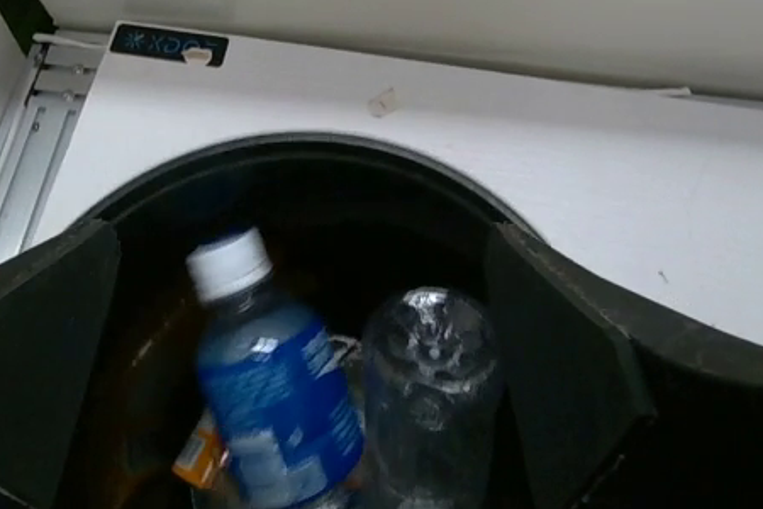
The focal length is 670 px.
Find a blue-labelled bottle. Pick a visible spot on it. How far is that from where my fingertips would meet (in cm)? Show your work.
Where the fingertips would meet: pixel (297, 237), depth ≈ 14.9 cm
Blue-labelled bottle: pixel (272, 377), depth ≈ 26.0 cm
Ahead = object depth - fingertip depth = 26.0 - 14.9 = 11.1 cm
Right of the fingertips ≈ -1.4 cm
Down from the fingertips ≈ 6.7 cm
Distance = √(ahead² + right² + down²) = √(11.1² + (-1.4)² + 6.7²) = 13.0 cm
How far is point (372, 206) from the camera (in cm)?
28.4
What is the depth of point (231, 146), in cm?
27.4
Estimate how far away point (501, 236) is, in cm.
13.9
